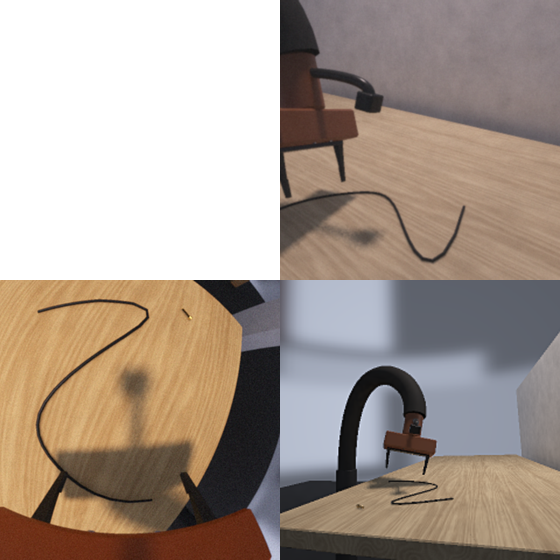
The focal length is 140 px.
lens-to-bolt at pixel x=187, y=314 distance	155 millimetres
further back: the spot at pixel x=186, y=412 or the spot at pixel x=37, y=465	the spot at pixel x=186, y=412
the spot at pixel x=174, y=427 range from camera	179 millimetres
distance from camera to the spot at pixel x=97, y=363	135 millimetres
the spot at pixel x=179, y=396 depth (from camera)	174 millimetres
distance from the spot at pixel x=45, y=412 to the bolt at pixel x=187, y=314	227 millimetres
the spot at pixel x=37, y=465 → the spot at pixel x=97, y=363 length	139 millimetres
